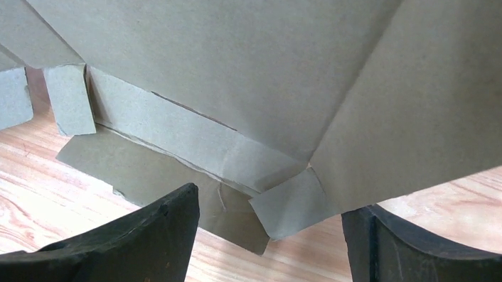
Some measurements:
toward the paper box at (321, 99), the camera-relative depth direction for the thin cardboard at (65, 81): closer
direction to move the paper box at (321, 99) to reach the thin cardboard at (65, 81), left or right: left
